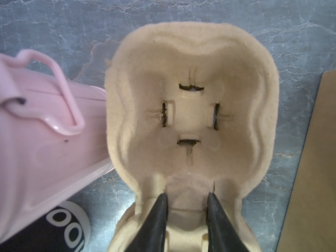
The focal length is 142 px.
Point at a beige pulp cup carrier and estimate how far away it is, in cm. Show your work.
Location: (200, 54)
Edges: (107, 136), (274, 136)
Span in the image = 274 - 107 = 167 px
True span ≈ 10.4 cm
Depth = focal length * true span / span in the image = 142 * 10.4 / 167 = 8.8 cm
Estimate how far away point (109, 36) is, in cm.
14.9
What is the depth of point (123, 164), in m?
0.09
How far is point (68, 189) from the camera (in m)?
0.09
